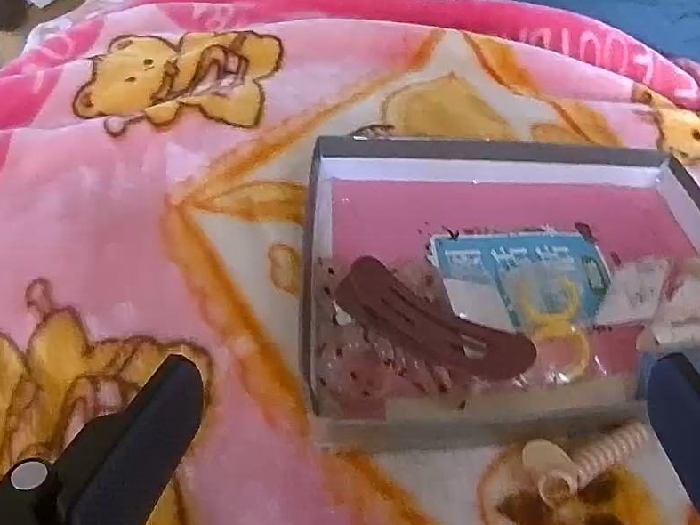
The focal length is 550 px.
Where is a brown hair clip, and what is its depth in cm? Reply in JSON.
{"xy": [375, 297], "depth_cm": 27.7}
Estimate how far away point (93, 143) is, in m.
0.393
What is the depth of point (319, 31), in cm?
57.7
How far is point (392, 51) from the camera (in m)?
0.577
